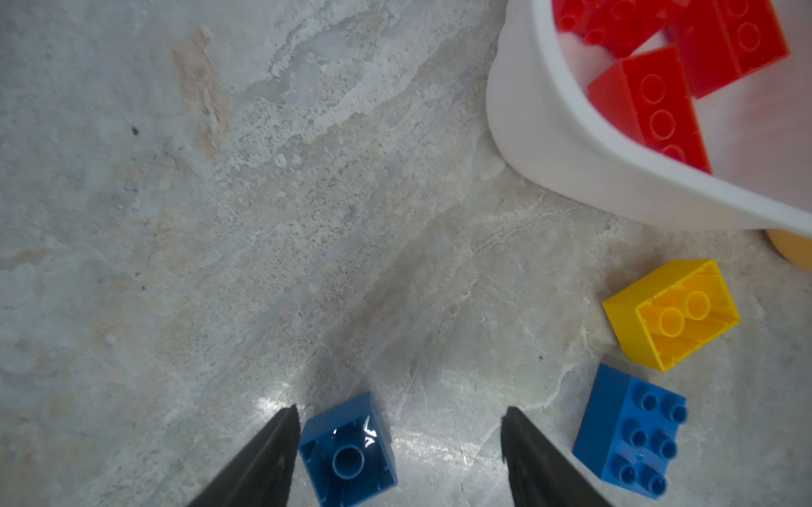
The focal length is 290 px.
**Should a rope on the white tub at (x=556, y=140) be pulled leftwards to centre it in the frame?**
Yes

**Turn this picture through a full turn: is the white tub at (x=556, y=140) then on the left or right of it?**
Right

